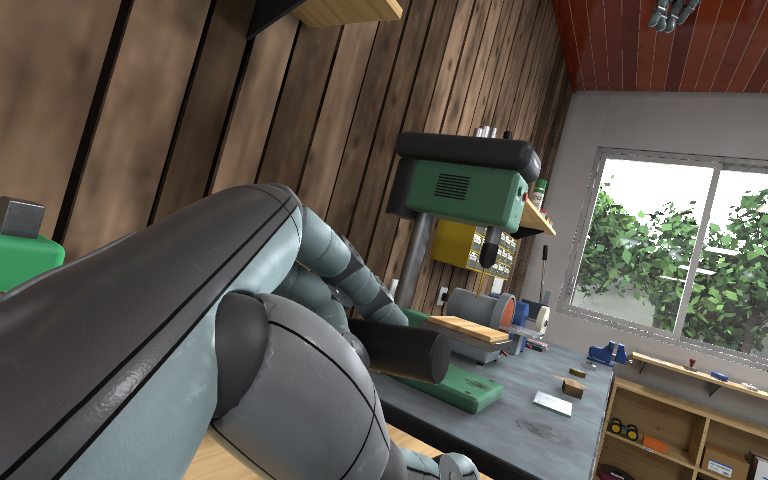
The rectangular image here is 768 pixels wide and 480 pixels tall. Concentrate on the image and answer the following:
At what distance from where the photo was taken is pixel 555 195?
10.566 ft

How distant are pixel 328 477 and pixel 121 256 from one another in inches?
2.53

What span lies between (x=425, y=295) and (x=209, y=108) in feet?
3.90

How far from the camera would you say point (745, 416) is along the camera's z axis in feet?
8.09

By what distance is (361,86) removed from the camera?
3.634 feet

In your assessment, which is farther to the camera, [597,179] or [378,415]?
[597,179]

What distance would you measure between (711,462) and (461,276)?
1.81 metres

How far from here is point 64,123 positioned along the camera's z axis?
58.0cm

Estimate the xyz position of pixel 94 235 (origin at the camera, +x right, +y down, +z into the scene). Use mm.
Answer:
(-454, -7, 641)

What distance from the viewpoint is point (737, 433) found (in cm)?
245.7

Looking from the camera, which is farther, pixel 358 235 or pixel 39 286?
pixel 358 235

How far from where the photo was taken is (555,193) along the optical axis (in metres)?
3.22

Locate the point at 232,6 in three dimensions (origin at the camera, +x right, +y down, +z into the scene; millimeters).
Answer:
(-278, -429, 751)

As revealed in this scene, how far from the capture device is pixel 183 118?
28.30 inches

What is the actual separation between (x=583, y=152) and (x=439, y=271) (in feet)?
6.75

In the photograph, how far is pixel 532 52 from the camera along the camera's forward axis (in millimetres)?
2238

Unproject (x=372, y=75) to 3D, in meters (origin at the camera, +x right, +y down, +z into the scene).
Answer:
(-0.032, -0.455, 1.131)

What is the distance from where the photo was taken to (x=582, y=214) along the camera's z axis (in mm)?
3119

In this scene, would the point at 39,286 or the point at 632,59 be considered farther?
the point at 632,59

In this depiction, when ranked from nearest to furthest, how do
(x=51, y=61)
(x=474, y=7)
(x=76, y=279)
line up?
(x=76, y=279) → (x=51, y=61) → (x=474, y=7)

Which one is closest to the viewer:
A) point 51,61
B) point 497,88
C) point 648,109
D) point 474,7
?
point 51,61

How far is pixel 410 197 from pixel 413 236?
101 millimetres

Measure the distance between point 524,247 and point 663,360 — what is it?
1.15 meters
